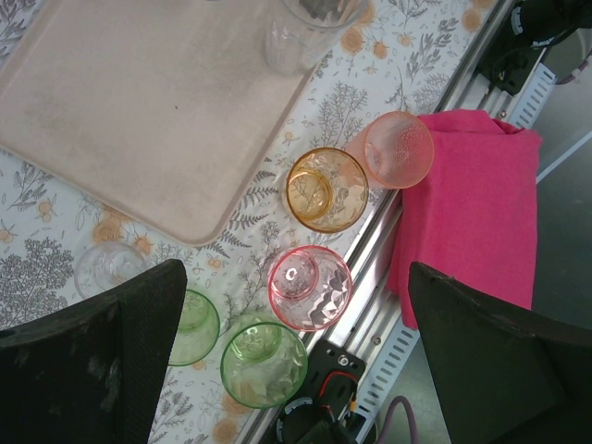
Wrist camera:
<question>Does the straight-line distance between the gripper's fingertips and the pale pink tray at (x=149, y=102) exceed 0.2 m? Format: JSON</question>
<answer>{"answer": true}</answer>
<question>Relative to the pale pink tray at (x=149, y=102), tell me if the pink cloth at (x=469, y=216) is right or left in the image. Format: JSON</question>
<answer>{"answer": "right"}</answer>
<question>In the image, should the pink cloth at (x=469, y=216) move up or down to reach the pale pink tray at (x=149, y=102)? Format: JSON</question>
<answer>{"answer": "up"}</answer>
<question>Would moving the gripper ahead by 0.46 m carry its fingertips past the pink cloth at (x=469, y=216)? Format: JSON</question>
<answer>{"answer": true}</answer>
